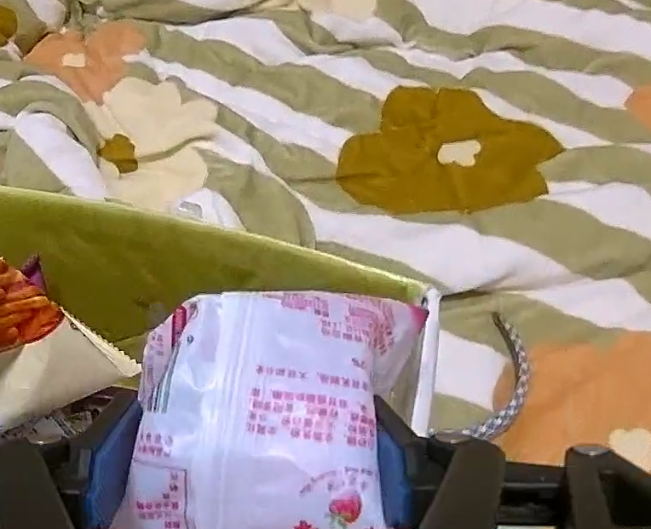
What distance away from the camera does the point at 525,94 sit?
0.757 metres

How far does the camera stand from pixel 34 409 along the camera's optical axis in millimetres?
210

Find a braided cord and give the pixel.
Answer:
[519, 396]

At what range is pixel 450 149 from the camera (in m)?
0.705

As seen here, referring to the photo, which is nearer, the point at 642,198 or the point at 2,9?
the point at 642,198

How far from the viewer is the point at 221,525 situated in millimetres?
110

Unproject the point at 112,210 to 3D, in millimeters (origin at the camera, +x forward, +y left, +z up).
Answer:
(252, 88, 23)

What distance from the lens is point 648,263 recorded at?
1.990 ft

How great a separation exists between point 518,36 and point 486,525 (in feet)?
2.862

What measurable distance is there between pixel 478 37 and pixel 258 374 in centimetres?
83.3

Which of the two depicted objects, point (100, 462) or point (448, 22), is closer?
point (100, 462)

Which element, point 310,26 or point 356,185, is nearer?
point 356,185

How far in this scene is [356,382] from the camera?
126 mm

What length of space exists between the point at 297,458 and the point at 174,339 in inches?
1.42

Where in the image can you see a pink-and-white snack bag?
(268, 409)

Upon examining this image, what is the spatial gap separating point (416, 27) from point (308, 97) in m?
0.225

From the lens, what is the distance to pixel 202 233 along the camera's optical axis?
0.815 ft

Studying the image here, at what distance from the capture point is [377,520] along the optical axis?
0.369 ft

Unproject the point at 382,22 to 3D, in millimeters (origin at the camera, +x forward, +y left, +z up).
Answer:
(843, -85, 337)
